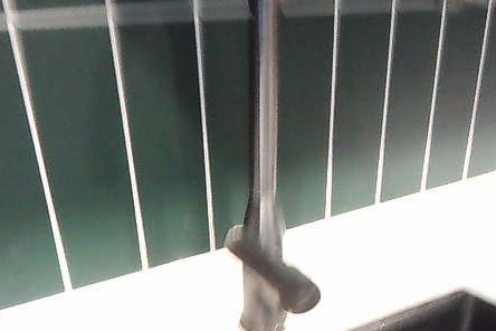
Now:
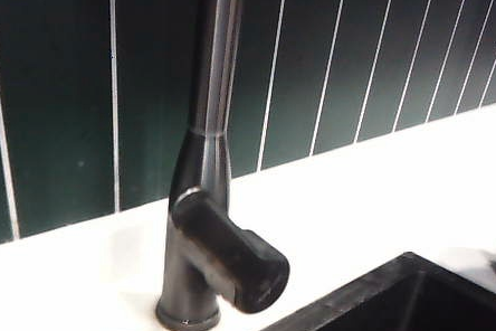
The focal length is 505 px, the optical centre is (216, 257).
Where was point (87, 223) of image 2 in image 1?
[192, 257]
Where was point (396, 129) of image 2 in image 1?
[467, 176]
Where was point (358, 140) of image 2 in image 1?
[426, 188]
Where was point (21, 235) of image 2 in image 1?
[150, 266]
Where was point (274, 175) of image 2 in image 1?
[342, 220]
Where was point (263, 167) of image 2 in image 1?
[332, 214]
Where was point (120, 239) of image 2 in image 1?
[216, 270]
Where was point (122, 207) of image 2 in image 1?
[216, 246]
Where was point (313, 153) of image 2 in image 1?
[380, 201]
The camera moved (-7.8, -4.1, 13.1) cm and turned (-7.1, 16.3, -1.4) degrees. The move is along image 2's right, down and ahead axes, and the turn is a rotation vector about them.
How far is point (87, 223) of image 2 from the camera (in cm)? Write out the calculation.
In image 1: (192, 257)
Lens distortion: small
Without the rotation = (192, 257) rotated by (7.1, -16.3, 1.4) degrees = (42, 189)
Shift in x = 42 - 87 = -45 px
Pixels from centre = 42 - 216 = -174 px
Depth = (focal length * move right - pixels from centre * move ahead) / shift = (505 * (-7.8) - (-174) * 13.1) / (-45) = (-3939 - (-2279.4)) / (-45) = -1659.6 / (-45) = 36.9 cm
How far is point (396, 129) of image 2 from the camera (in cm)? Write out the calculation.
In image 1: (467, 176)
Lens distortion: small
Without the rotation = (467, 176) rotated by (7.1, -16.3, 1.4) degrees = (313, 125)
Shift in x = 313 - 396 = -83 px
Pixels from centre = 313 - 216 = 97 px
Depth = (focal length * move right - pixels from centre * move ahead) / shift = (505 * (-7.8) - 97 * 13.1) / (-83) = (-3939 - 1270.7) / (-83) = -5209.7 / (-83) = 62.8 cm
